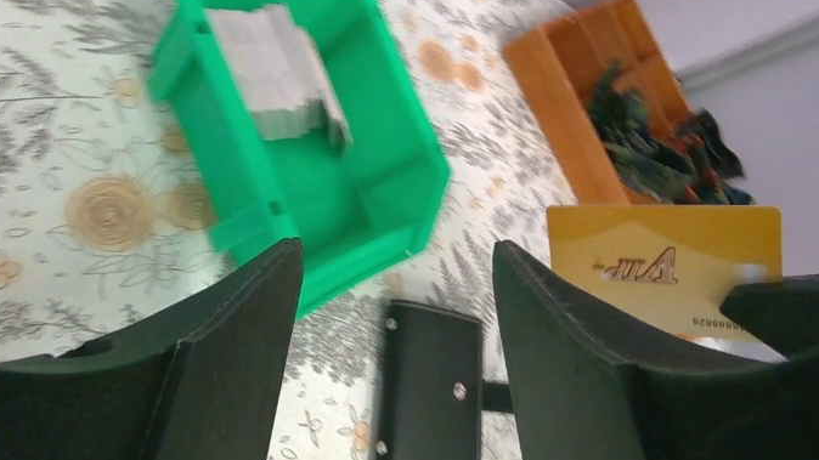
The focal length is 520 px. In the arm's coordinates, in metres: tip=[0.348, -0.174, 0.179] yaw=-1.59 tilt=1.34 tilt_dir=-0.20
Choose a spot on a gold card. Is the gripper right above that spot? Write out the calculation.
Gold card: at (659, 259)
Where the gripper would land: (199, 318)
Error right in the image ≈ 0.114 m
Error up in the image ≈ 0.011 m
Image right, in the arm's axes = (cos(yaw), sin(yaw)) = (cos(-1.59), sin(-1.59)) = (-0.019, -1.000)
Image up, in the arm's axes = (-sin(yaw), cos(yaw)) = (1.000, -0.019)
Move = error right * image right + error up * image up = 0.114 * (-0.019, -1.000) + 0.011 * (1.000, -0.019) = (0.009, -0.114) m
Goal = tip + move = (0.348, -0.174) + (0.009, -0.114) = (0.357, -0.288) m
Length of the move = sqrt(0.009^2 + (-0.114)^2) = 0.114 m
Lined up (within 0.02 m)? 0.114 >= 0.02, so no
